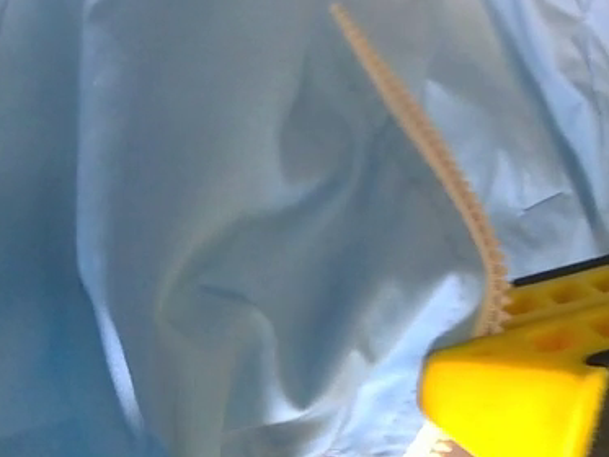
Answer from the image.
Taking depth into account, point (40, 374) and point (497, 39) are 10.5 inches apart.
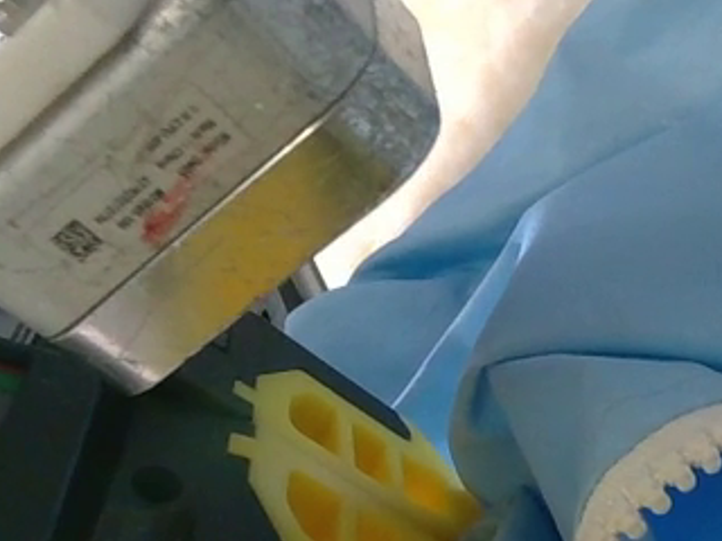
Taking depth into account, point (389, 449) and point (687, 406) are 2.7 inches apart.
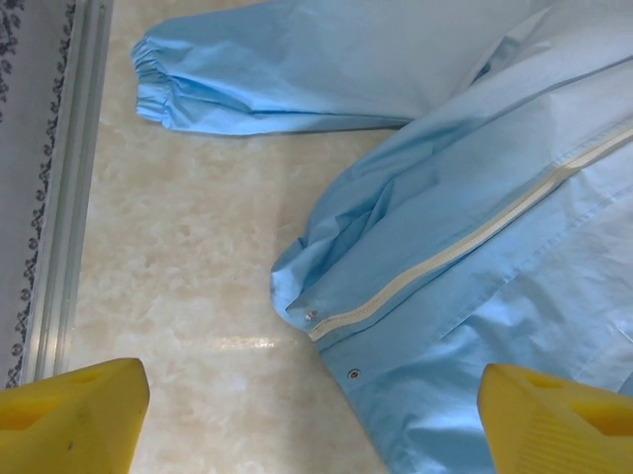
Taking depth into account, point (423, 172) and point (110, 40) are 16.2 inches apart.
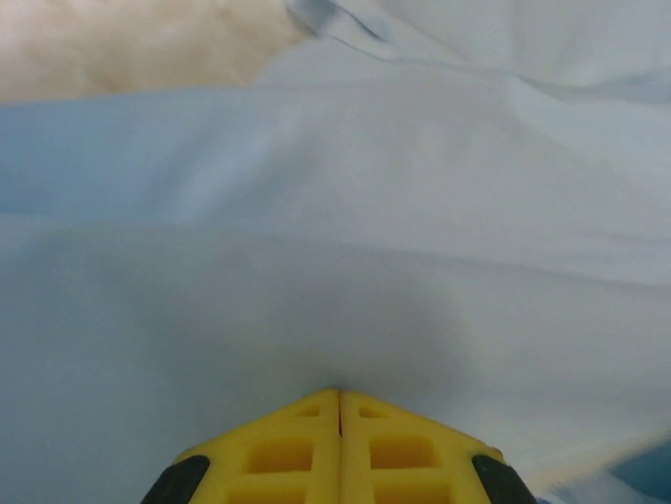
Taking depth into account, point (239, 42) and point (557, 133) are 7.6 inches apart.
